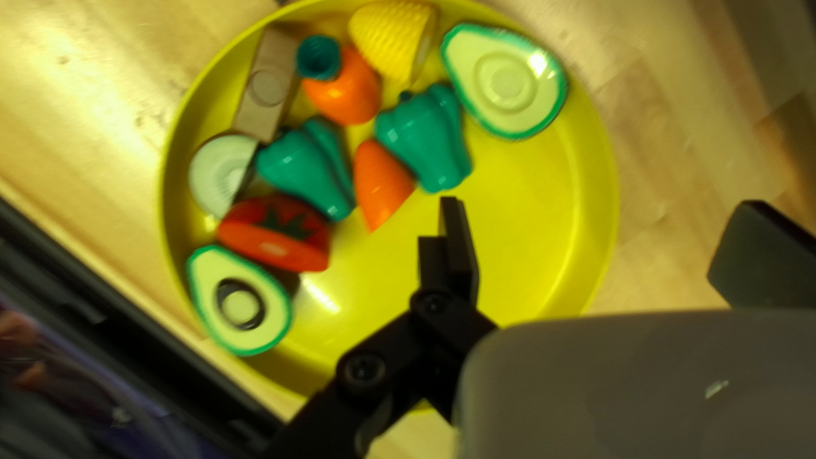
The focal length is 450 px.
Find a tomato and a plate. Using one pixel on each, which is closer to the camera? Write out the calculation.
Tomato: pixel (276, 233), depth: about 22.0 cm
Plate: pixel (526, 230), depth: about 27.7 cm
Comparison: 22.0 < 27.7
Answer: tomato
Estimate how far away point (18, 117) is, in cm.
23.3
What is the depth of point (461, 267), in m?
0.109
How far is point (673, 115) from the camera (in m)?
0.266
